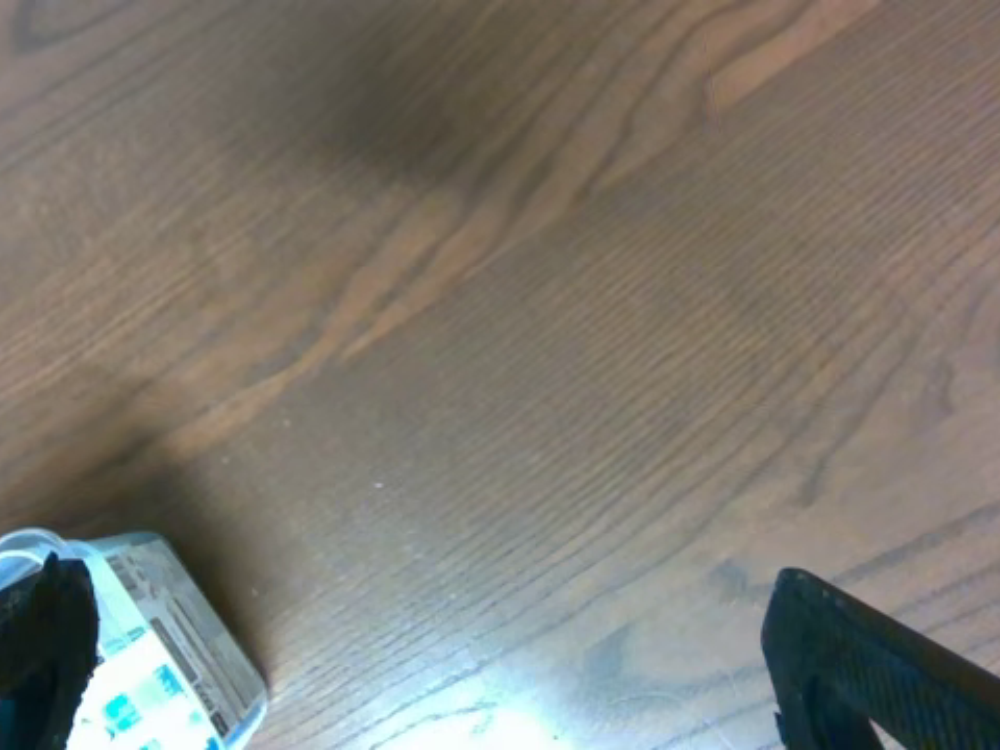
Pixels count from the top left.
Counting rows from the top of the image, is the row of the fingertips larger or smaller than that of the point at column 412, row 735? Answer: smaller
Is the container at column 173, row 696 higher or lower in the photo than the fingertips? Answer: lower
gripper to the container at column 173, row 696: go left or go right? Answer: left
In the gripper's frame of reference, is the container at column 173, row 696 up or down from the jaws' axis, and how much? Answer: 16.4 centimetres down
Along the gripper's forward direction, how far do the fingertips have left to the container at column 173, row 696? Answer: approx. 12.2 centimetres
